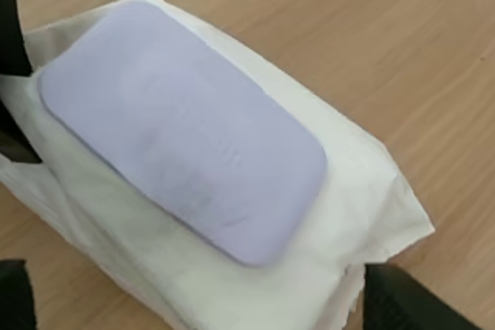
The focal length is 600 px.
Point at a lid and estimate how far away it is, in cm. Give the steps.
Pixel: (183, 132)
Edge pixels: (78, 40), (300, 220)
Size in the image = √((300 − 78)² + (220 − 40)²) = 286 px
True size ≈ 11.4 cm
Distance from the camera = focal length × true size / size in the image = 600 × 11.4 / 286 = 23.9 cm
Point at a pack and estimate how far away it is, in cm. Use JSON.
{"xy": [234, 288], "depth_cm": 23.1}
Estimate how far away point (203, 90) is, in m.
0.246
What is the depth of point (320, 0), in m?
0.378
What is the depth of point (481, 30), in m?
0.407
